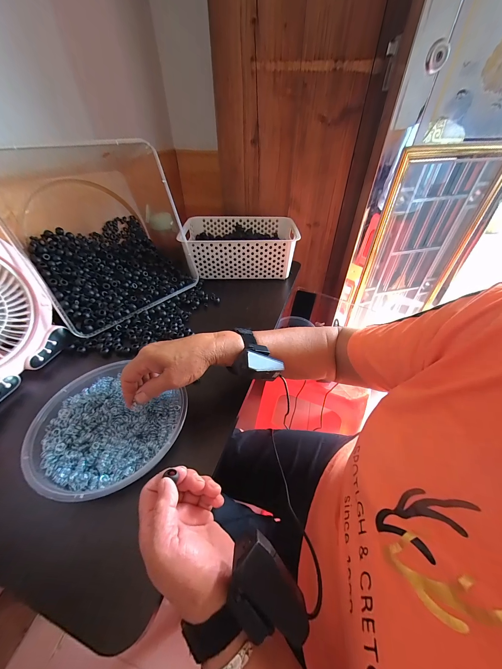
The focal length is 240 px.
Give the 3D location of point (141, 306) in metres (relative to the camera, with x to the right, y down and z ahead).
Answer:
(-0.238, -0.062, 0.521)

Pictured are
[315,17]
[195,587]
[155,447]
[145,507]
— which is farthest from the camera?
[315,17]

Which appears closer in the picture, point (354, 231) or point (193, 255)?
point (193, 255)

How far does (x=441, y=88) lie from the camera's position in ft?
1.676

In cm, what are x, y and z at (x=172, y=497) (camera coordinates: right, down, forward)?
(-7.2, 14.9, 22.0)

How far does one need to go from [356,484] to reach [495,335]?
0.176 m

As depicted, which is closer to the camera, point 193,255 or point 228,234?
point 193,255

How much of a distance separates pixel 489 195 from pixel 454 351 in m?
0.864

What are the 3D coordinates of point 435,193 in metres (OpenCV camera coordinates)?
(0.528, -0.404, 0.685)

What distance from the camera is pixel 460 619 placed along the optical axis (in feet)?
0.442

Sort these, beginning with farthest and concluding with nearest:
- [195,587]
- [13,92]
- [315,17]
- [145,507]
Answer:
[13,92]
[315,17]
[145,507]
[195,587]

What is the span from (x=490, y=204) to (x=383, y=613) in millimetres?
1069

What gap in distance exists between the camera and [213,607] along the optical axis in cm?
17.9

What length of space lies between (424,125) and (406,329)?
585mm

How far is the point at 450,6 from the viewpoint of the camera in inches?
17.23

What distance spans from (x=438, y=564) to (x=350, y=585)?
84 mm

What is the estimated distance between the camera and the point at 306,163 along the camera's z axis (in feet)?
2.249

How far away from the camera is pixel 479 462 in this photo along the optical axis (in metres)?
0.172

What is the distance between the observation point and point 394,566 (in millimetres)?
172

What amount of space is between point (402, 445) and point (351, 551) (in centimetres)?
10.2

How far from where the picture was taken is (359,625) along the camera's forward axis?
0.566 feet

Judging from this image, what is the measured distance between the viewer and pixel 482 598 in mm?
128

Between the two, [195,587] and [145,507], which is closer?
[195,587]
